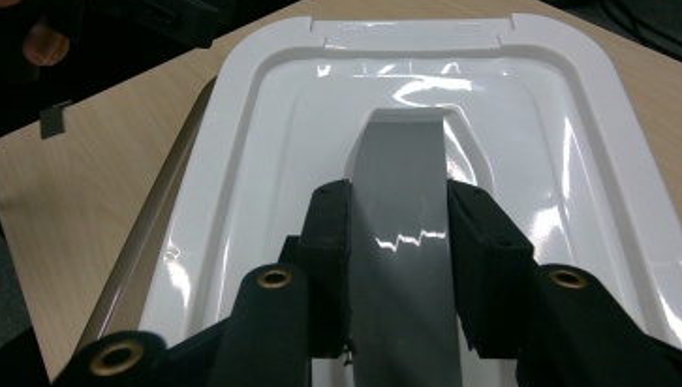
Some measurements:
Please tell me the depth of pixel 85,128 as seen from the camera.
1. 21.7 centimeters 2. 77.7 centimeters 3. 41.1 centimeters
3. 41.1 centimeters

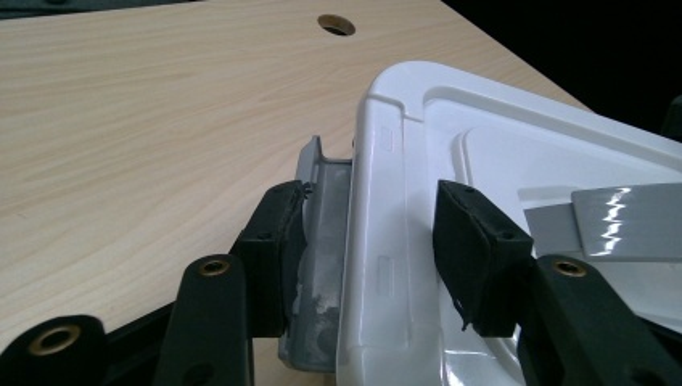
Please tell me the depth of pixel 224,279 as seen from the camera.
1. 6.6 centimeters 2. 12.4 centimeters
1. 6.6 centimeters

